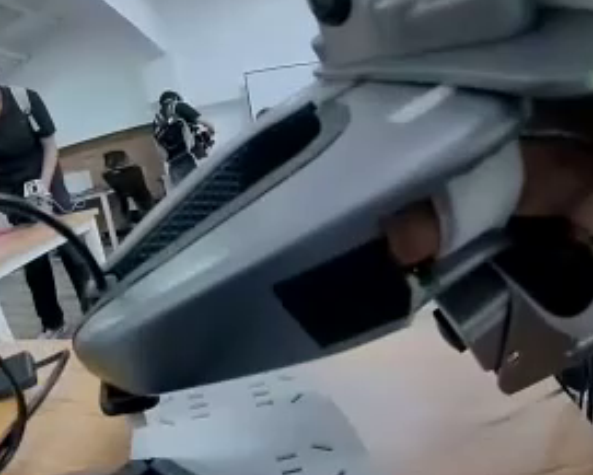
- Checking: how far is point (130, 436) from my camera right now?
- ~0.14 m
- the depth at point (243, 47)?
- ~3.53 m
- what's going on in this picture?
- a big grey gripper-like device with a hand on it fills the view above a wooden table, with people standing around in a bright room behind it.
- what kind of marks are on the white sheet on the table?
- it has small, short dark dashes scattered across it.
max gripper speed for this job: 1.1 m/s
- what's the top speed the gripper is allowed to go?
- the gripper's top speed is set to 1.1 m/s.
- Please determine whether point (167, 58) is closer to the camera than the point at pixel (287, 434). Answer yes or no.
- no
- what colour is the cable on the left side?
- black
